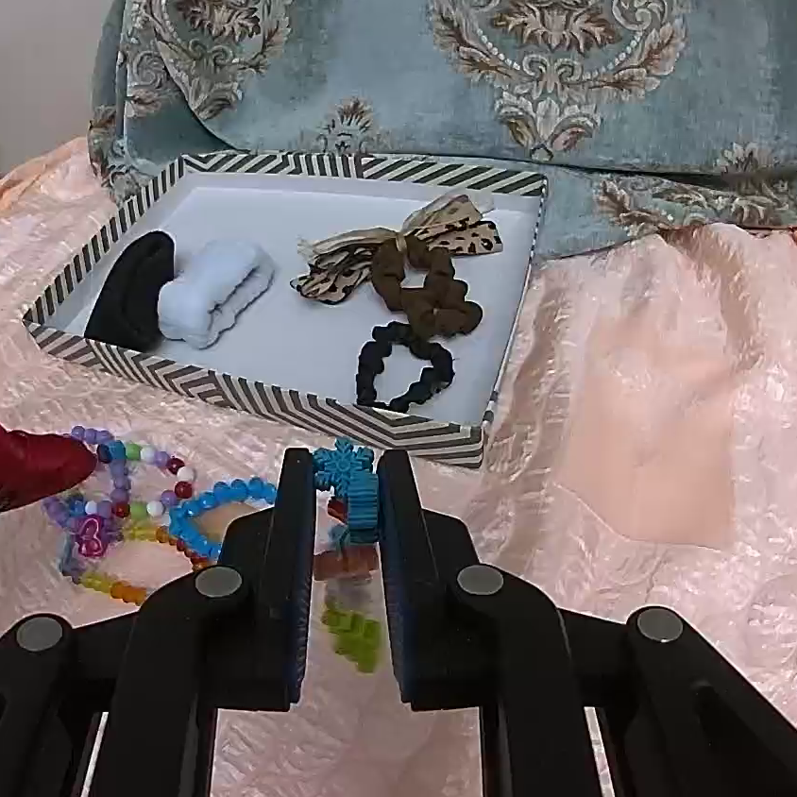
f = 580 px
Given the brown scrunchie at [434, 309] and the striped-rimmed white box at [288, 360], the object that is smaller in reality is the brown scrunchie.
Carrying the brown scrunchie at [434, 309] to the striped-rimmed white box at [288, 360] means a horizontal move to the left in the frame.
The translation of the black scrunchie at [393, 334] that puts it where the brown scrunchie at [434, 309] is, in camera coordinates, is 2.4 cm right, 1.5 cm up and 0.3 cm back.
